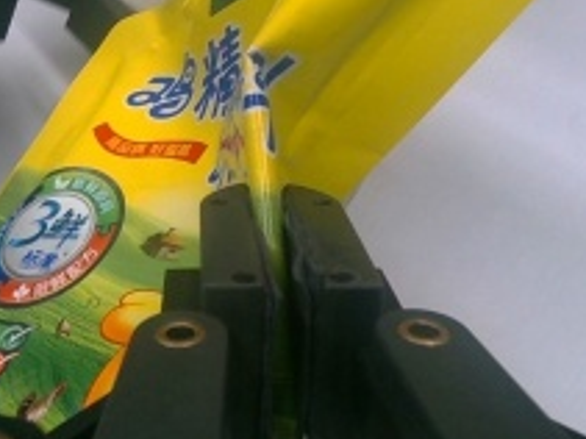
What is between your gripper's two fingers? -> Part of a yellow and green plastic package is pinched between them.
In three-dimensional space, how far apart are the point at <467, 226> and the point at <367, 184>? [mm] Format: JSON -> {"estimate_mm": 37}
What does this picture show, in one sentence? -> A dark two-fingered gripper is holding a yellow and green printed food packet in front of a pale background.
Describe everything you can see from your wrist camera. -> Two dark gripper fingers with metal fasteners come up from the bottom of the view, closed on a shiny, creased yellow and green package. The package has large blue Chinese characters outlined in white, a red banner and a round badge with a 3 on it. The background is mostly a plain, pale grey surface, with some dark shapes at the top left.
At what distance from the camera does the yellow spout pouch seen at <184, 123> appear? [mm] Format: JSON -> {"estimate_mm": 160}
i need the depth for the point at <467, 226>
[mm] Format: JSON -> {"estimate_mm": 207}
